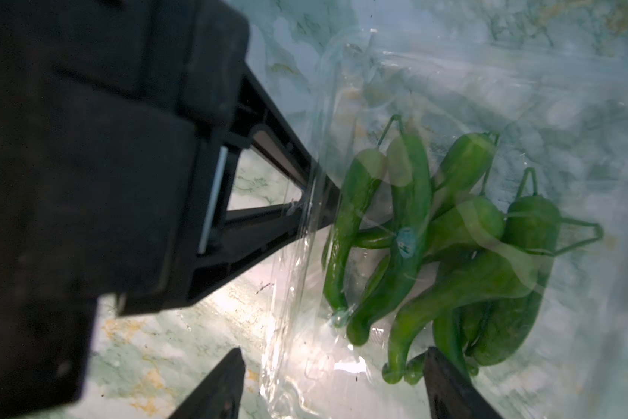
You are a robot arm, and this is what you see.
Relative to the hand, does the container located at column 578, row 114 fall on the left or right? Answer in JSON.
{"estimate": "right"}
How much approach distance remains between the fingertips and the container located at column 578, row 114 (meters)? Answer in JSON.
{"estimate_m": 0.109}
